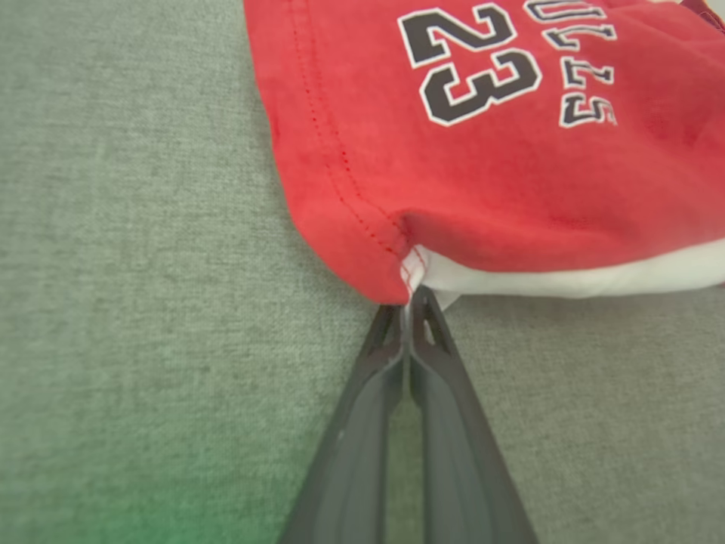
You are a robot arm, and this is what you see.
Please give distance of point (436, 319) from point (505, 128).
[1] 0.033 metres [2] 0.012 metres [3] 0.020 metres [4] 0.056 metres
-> 4
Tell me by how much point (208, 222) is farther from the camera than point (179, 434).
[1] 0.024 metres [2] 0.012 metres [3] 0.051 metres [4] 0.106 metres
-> 1
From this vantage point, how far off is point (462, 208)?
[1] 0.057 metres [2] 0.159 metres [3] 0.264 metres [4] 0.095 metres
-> 4
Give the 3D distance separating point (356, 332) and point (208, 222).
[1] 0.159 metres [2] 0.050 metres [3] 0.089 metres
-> 2
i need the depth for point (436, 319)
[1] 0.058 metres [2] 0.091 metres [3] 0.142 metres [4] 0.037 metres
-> 2
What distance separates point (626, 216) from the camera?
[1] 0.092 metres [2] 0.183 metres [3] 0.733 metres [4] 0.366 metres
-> 1
